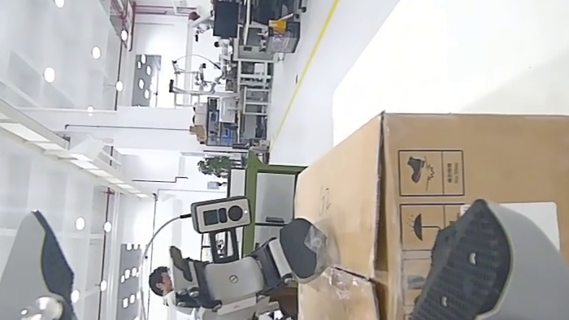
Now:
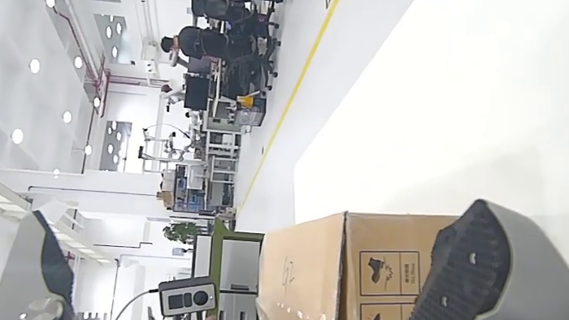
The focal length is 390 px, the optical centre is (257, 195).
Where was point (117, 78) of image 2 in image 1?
[143, 8]
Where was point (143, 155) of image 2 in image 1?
[174, 89]
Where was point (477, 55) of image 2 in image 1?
out of view
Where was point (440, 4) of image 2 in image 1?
out of view
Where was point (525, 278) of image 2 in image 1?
on the gripper
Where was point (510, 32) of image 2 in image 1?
out of view
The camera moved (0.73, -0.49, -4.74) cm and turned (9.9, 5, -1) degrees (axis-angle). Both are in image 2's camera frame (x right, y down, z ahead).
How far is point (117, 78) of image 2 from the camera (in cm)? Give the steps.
Same point in image 1: (143, 8)
Lens distortion: small
With the camera's turn undone = (143, 8) rotated by (-9.9, -5, 1) degrees = (116, 79)
Shift in x = 116 - 117 = -1 px, too small to triangulate
Depth ≈ 704.4 cm
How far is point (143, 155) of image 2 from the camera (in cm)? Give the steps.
Same point in image 1: (174, 89)
Lens distortion: small
With the camera's turn undone = (174, 89) rotated by (-9.9, -5, 1) degrees = (142, 156)
Shift in x = 142 - 143 = -1 px, too small to triangulate
Depth ≈ 662.1 cm
